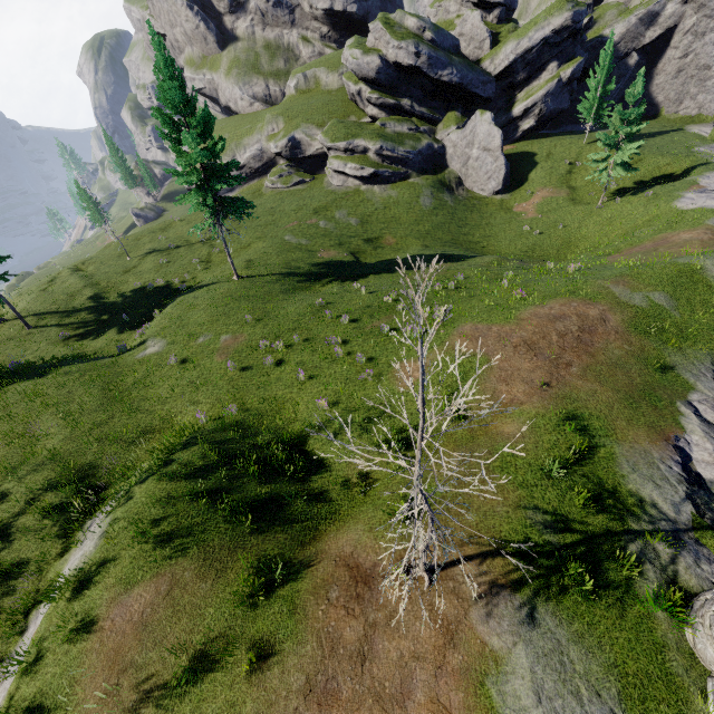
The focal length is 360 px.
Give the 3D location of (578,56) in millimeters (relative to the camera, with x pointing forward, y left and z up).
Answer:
(43031, -26693, 36240)

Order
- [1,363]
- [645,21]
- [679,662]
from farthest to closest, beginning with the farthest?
[645,21], [1,363], [679,662]

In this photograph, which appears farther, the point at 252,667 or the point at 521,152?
the point at 521,152

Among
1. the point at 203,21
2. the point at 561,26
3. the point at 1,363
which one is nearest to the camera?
the point at 1,363

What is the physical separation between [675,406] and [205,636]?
17.1m

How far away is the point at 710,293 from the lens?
17.6 meters

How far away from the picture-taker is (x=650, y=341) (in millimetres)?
16141

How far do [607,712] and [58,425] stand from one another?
2260 cm

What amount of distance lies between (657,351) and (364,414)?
43.6 feet

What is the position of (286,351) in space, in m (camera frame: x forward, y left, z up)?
(20.22, 4.01, 0.28)

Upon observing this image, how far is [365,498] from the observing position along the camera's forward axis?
41.7 ft

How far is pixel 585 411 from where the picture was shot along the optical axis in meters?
13.1

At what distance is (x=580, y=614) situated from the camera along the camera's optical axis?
8297 millimetres

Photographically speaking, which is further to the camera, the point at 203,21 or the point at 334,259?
the point at 203,21

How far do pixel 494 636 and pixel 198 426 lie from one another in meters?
12.6

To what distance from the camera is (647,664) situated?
24.8 feet

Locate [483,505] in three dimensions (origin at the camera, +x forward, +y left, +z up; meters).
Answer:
(10.70, -3.80, -4.47)

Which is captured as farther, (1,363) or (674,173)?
(674,173)

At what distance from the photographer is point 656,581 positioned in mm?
8766

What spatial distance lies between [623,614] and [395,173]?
45.7m

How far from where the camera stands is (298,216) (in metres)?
40.5

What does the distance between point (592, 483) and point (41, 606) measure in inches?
695

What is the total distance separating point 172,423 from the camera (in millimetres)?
17688
